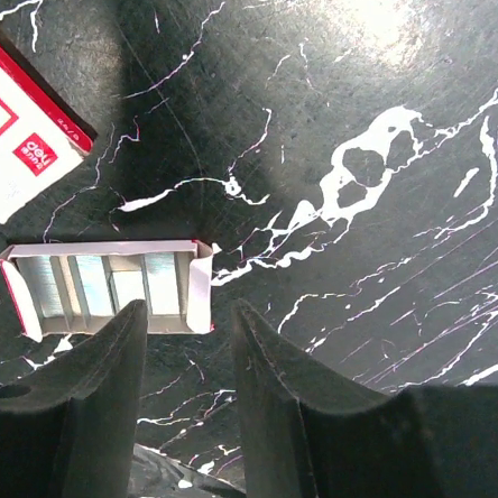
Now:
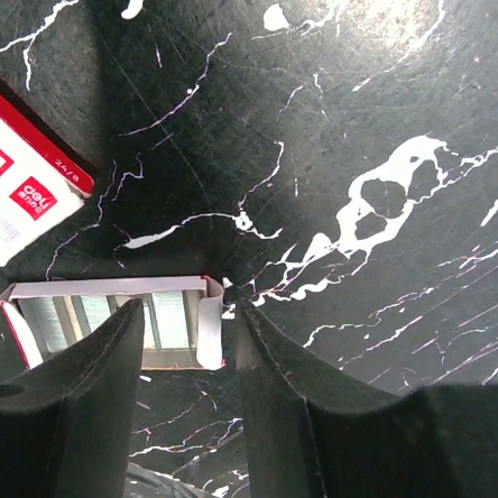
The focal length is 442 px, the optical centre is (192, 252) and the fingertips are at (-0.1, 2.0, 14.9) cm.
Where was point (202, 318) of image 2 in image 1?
[192, 281]
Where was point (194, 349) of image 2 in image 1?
[184, 315]
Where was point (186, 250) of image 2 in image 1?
[178, 214]
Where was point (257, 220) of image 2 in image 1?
[245, 186]
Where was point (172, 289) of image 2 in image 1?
[164, 251]
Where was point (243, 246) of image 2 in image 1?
[232, 211]
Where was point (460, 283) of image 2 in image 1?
[435, 253]
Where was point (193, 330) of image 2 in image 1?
[183, 294]
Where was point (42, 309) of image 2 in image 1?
[39, 270]
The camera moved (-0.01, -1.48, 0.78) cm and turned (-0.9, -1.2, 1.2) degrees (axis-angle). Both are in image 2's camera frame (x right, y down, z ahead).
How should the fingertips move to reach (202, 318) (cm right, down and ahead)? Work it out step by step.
Same point in image 1: (192, 281)
Lens distortion: small
Without the rotation = (192, 281) rotated by (0.9, 1.2, -1.2) degrees = (202, 274)
Parallax in y = 274 - 318 = -44 px
Pixels from centre = 274 - 252 = 22 px
Depth = (focal length * move down - pixels from centre * move ahead) / parallax = (442 * (-1.48) - 22 * 0.78) / (-44) = (-654.16 - 17.16) / (-44) = -671.32 / (-44) = 15.3 cm
Right of the camera = (x - centre x) * depth / focal length = (202 - 192) * 15.3 / 442 = 0.3 cm
Down from the camera = (y - centre y) * depth / focal length = (318 - 252) * 15.3 / 442 = 2.3 cm
Offset = (right, down, depth) - fingertips = (0.3, 2.3, 15.3) - (-0.1, 2.0, 14.9) = (0.4, 0.3, 0.4) cm
Between the fingers? yes
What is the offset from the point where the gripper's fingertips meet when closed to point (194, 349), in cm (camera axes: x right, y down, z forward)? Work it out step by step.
Same point in image 1: (184, 315)
Lens distortion: small
Without the rotation = (184, 315) rotated by (0.9, 1.2, -1.2) degrees = (195, 308)
Parallax in y = 308 - 349 = -41 px
Pixels from centre = 308 - 252 = 56 px
Depth = (focal length * move down - pixels from centre * move ahead) / parallax = (442 * (-1.48) - 56 * 0.78) / (-41) = (-654.16 - 43.68) / (-41) = -697.84 / (-41) = 17.0 cm
Right of the camera = (x - centre x) * depth / focal length = (194 - 192) * 17.0 / 442 = 0.1 cm
Down from the camera = (y - centre y) * depth / focal length = (349 - 252) * 17.0 / 442 = 3.7 cm
Offset = (right, down, depth) - fingertips = (0.1, 3.7, 17.0) - (-0.1, 2.0, 14.9) = (0.2, 1.7, 2.1) cm
Between the fingers? no
